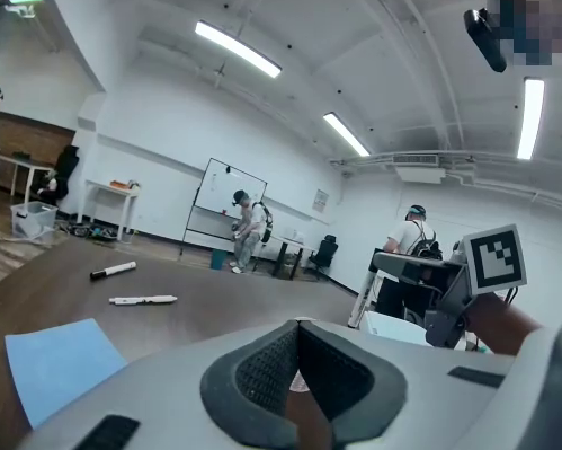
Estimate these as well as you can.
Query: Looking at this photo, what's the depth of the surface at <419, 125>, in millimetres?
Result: ~2156mm
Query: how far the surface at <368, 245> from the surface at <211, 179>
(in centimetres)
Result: ~363.1cm
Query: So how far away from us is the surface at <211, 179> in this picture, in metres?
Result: ~2.937m
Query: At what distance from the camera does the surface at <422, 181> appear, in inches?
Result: ~109.4in
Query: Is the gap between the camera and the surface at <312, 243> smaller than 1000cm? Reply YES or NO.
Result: YES
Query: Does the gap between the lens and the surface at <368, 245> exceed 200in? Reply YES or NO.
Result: NO
